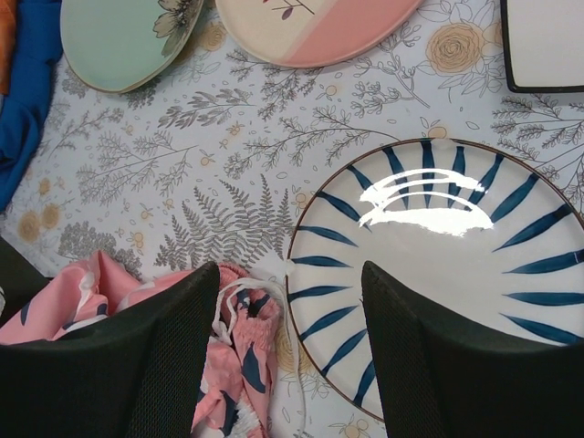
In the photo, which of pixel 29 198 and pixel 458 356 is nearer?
pixel 458 356

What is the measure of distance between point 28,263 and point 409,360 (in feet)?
1.463

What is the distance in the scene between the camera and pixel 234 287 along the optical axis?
29.9 centimetres

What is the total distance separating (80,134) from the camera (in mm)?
411

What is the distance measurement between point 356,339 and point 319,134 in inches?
6.58

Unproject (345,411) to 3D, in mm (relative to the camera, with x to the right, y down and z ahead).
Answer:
(41, 147, 278)

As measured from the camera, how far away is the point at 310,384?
0.290 meters

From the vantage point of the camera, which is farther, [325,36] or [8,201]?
[8,201]

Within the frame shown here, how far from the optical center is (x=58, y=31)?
418mm

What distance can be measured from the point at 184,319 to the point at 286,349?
212mm

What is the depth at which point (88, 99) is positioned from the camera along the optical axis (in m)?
0.410

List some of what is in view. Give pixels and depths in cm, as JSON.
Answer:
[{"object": "blue-striped plate", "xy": [457, 265], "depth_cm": 24.8}, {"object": "cream square plate", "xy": [547, 45], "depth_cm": 22.7}]

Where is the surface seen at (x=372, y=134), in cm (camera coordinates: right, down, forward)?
(6.4, -7.0, 28.4)

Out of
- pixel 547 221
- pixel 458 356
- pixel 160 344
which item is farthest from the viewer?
pixel 547 221

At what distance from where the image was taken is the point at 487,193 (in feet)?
0.793

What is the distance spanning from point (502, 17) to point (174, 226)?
0.314 meters

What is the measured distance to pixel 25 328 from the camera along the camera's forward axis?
31.1 centimetres

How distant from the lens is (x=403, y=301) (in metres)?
0.098
